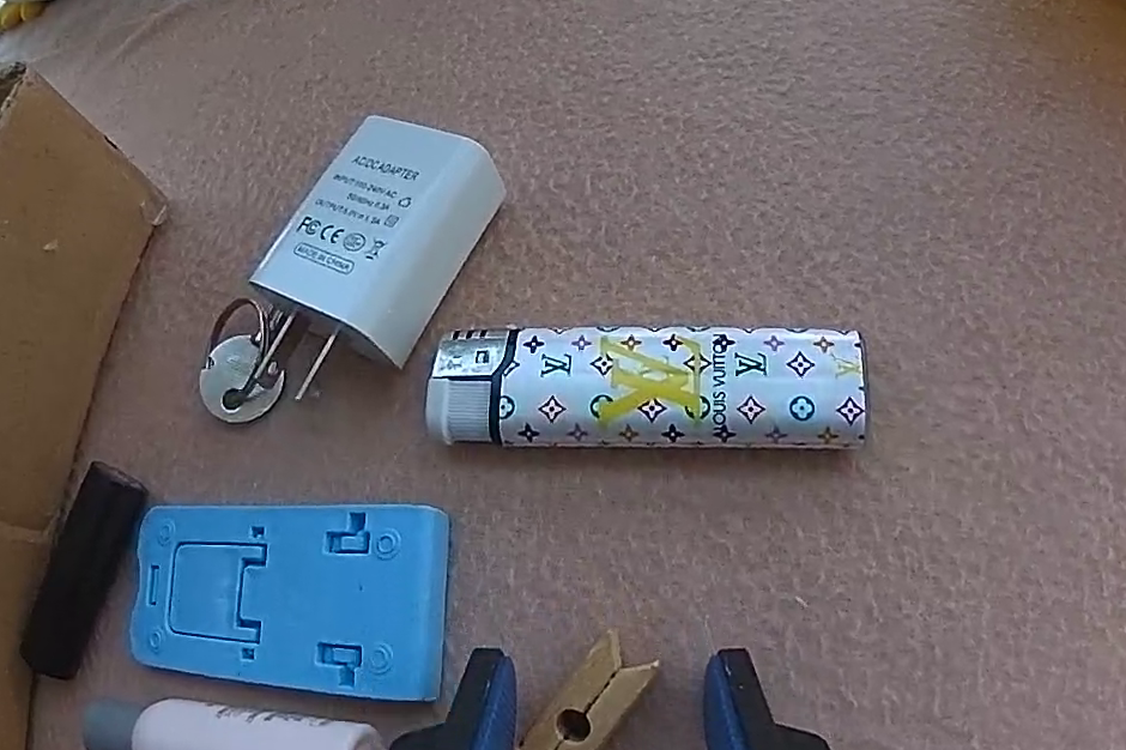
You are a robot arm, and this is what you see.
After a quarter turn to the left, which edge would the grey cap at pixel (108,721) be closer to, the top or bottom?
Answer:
Bottom.
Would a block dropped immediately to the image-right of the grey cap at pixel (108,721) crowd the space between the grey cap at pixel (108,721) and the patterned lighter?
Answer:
Yes.
